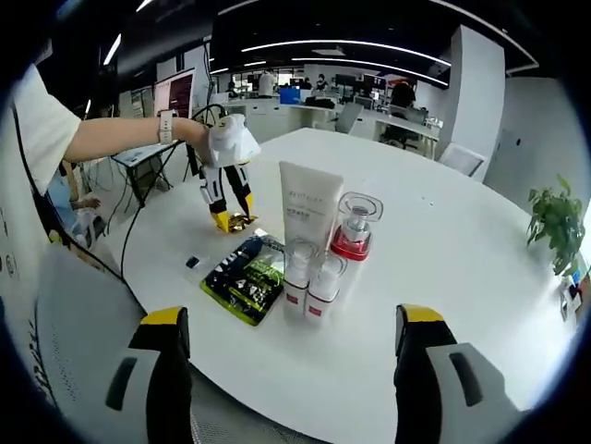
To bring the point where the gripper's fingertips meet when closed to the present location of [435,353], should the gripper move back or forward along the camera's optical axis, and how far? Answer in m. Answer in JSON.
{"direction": "back", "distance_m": 0.077}

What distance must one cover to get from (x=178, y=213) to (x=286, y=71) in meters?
6.141

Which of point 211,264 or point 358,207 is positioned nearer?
point 358,207

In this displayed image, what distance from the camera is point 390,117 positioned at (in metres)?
2.377

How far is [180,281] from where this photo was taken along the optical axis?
274mm

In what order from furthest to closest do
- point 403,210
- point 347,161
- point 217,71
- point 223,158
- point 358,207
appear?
1. point 217,71
2. point 347,161
3. point 403,210
4. point 223,158
5. point 358,207

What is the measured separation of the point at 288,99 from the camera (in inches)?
94.71

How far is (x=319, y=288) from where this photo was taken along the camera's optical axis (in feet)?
0.571

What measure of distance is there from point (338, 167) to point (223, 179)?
37.1 centimetres

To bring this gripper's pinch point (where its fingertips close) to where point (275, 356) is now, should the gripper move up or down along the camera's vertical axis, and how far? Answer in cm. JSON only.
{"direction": "down", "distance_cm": 10.7}

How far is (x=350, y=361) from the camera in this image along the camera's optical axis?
19.0cm

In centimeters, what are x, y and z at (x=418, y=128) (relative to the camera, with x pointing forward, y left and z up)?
(205.3, -173.5, 130.1)

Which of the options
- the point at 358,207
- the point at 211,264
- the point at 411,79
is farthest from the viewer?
the point at 411,79

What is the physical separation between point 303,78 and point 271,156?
18.679 ft

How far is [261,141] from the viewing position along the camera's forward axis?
9.240 feet

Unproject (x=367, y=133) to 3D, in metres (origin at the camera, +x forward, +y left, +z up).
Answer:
(2.064, -0.894, 1.070)

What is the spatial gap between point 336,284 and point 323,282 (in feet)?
0.041

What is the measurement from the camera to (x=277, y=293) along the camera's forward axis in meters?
0.267

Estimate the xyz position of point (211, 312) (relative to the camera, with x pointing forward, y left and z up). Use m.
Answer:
(0.239, 0.116, -0.127)

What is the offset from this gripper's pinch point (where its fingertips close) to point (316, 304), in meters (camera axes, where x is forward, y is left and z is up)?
(0.061, -0.013, -0.030)

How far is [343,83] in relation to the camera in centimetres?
414.1

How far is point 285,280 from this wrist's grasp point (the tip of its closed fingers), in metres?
0.071

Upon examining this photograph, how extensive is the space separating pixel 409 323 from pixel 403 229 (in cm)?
36.0

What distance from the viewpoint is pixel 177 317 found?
81mm

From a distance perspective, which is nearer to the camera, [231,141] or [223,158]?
[231,141]

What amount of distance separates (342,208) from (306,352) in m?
0.178

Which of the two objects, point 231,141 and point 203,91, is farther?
point 203,91
